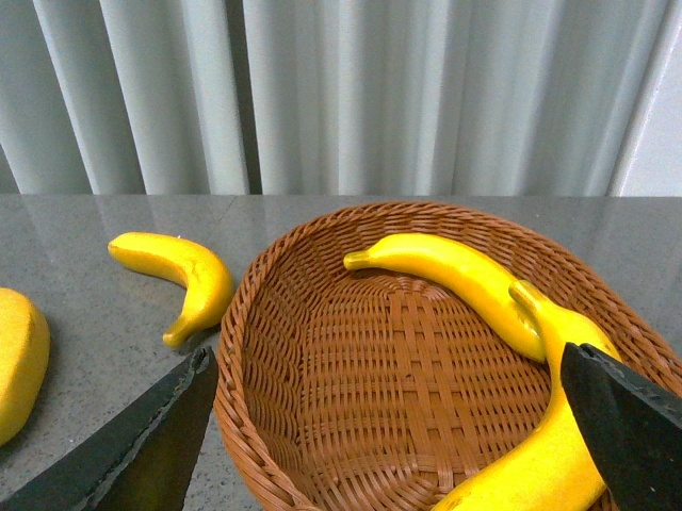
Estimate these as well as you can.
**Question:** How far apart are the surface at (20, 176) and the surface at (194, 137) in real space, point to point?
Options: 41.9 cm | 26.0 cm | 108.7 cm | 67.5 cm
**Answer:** 26.0 cm

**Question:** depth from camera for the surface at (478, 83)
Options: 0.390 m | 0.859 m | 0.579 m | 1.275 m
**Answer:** 0.579 m

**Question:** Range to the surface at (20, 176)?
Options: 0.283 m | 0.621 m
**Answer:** 0.621 m

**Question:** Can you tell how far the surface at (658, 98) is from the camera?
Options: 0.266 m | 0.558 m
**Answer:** 0.558 m

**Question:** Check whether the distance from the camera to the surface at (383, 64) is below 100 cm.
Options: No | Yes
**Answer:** Yes

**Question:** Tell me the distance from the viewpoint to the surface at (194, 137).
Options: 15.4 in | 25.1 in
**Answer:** 25.1 in

